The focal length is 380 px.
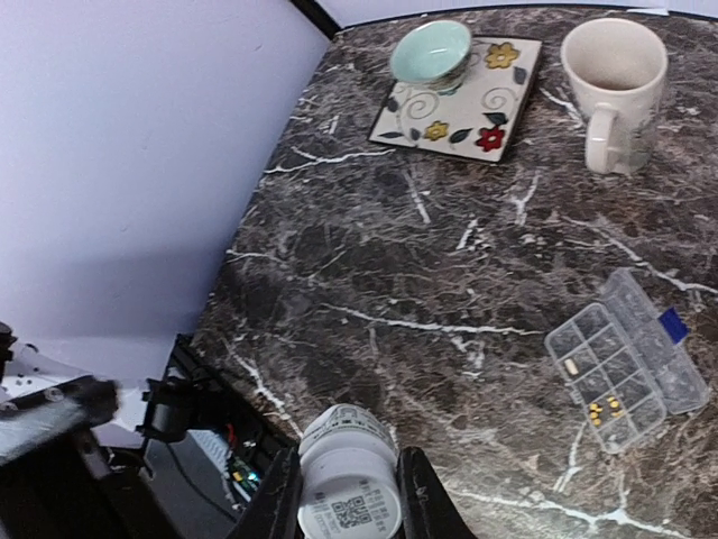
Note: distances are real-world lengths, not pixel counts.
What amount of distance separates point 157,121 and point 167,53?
0.12 meters

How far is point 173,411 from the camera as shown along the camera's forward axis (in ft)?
1.43

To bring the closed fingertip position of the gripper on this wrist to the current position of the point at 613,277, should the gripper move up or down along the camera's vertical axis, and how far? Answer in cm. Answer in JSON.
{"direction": "up", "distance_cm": 4.5}

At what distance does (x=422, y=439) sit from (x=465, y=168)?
313mm

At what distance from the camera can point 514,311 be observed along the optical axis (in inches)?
14.11

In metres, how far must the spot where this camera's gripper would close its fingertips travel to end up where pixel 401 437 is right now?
0.32

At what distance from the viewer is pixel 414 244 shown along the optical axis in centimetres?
45.1

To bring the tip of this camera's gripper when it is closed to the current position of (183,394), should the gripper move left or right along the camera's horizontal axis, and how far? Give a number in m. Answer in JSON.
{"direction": "left", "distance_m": 0.220}

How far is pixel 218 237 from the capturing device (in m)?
0.71

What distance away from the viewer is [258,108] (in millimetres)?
695

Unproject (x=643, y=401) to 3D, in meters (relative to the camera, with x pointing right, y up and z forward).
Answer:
(0.261, -0.116, 0.258)

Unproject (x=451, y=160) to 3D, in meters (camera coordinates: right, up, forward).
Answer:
(0.128, 0.137, 0.455)

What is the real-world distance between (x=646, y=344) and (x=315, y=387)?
1.241ft

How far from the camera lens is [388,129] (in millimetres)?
513

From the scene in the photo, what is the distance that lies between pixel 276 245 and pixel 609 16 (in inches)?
24.00

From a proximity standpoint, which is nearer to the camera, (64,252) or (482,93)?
(482,93)

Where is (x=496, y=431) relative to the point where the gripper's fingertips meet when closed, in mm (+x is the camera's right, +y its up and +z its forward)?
(142, -104, 237)

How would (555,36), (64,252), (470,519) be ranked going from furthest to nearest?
1. (64,252)
2. (555,36)
3. (470,519)

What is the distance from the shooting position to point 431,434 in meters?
0.37

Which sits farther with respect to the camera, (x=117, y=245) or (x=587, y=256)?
(x=117, y=245)

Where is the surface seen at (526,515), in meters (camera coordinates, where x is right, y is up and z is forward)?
(0.167, -0.230, 0.284)

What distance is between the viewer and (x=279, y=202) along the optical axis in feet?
2.06

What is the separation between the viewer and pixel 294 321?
52.6 centimetres

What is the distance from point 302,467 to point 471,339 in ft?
1.05

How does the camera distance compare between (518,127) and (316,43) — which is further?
(316,43)

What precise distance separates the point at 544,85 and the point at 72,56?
2.228 ft

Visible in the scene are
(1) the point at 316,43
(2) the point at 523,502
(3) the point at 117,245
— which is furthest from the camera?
(1) the point at 316,43
